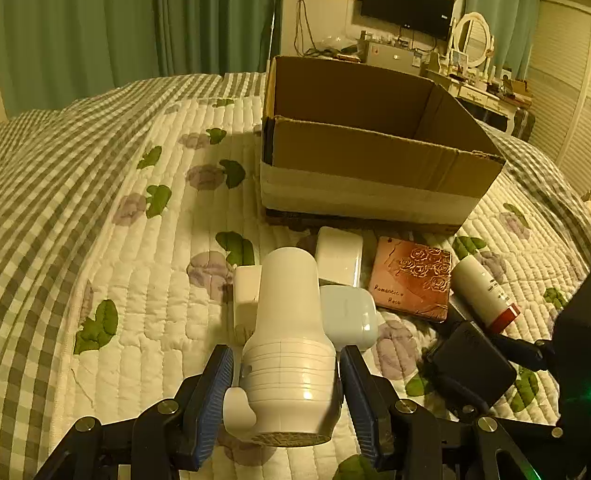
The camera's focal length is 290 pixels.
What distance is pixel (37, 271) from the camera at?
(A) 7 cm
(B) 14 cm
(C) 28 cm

(B) 14 cm

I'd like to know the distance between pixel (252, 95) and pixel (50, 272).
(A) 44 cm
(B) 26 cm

(A) 44 cm

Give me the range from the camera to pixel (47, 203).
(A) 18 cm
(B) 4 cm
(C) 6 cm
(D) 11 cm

(A) 18 cm

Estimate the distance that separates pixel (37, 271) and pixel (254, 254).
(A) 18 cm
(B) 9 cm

(A) 18 cm

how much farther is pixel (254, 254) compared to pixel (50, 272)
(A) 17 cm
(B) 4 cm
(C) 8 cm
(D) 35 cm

(C) 8 cm

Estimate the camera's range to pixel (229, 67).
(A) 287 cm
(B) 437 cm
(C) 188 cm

(C) 188 cm

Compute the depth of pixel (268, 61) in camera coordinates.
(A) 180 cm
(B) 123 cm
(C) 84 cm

(A) 180 cm

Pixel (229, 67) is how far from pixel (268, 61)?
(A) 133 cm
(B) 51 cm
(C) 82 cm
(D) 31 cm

(D) 31 cm

